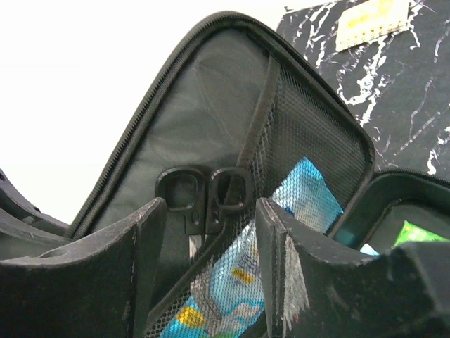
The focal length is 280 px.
**Question:** Please find the distance between the light-blue packet at pixel (223, 305) and the gripper's fingertips.
Options: 11.9 cm | 23.4 cm
**Answer:** 11.9 cm

